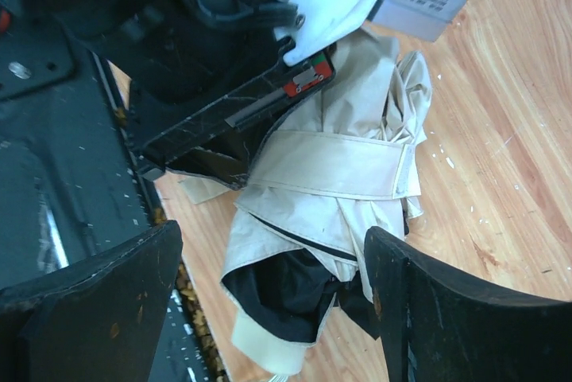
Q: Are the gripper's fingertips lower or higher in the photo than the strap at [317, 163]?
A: lower
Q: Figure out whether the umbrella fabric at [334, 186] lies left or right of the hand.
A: right
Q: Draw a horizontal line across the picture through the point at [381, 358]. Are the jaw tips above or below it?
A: above
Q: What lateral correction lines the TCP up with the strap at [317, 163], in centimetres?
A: right: 2.2
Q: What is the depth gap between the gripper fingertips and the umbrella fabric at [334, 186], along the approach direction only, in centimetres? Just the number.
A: 2.7
